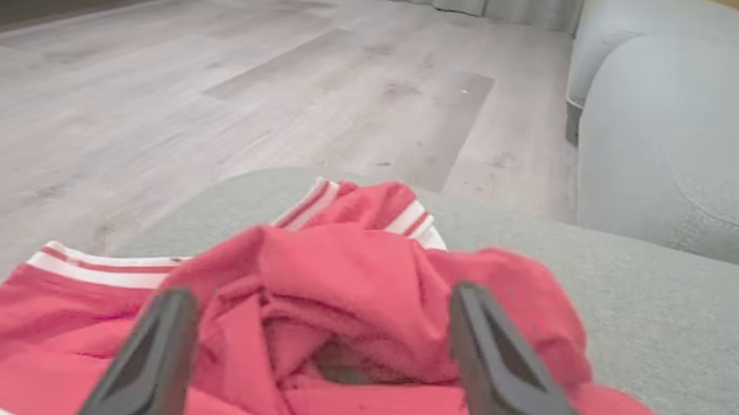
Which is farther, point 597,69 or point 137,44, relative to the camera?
point 137,44

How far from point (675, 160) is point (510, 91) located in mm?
1608

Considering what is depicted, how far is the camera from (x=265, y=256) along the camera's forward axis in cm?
26.0

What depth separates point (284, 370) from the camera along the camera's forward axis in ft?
0.834

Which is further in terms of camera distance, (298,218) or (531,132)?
(531,132)

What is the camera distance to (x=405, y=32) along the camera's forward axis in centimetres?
302.0

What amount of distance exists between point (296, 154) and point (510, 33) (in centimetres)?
223.9

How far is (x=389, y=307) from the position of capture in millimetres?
240

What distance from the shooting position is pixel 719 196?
704 millimetres

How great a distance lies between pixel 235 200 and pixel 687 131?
665 millimetres

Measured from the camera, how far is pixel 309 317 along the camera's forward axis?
0.824ft

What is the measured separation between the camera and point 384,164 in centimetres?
154.1

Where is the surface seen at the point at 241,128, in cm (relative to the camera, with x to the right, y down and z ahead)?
(-31.6, -19.5, 159.8)

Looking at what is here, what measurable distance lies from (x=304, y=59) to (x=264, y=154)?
915 millimetres

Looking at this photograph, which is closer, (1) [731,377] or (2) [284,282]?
(2) [284,282]

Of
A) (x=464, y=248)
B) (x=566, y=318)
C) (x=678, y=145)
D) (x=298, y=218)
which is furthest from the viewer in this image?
(x=678, y=145)

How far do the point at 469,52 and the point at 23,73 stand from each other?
5.886ft

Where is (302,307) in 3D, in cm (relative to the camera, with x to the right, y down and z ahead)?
(-2.6, 4.0, 25.3)

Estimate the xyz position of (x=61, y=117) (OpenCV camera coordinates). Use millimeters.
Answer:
(-718, -211, 1478)

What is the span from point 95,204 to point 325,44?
5.230 ft

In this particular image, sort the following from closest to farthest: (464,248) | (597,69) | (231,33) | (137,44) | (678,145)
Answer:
(464,248) → (678,145) → (597,69) → (137,44) → (231,33)

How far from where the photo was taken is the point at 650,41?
4.936 feet

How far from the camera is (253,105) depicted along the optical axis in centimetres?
176.1
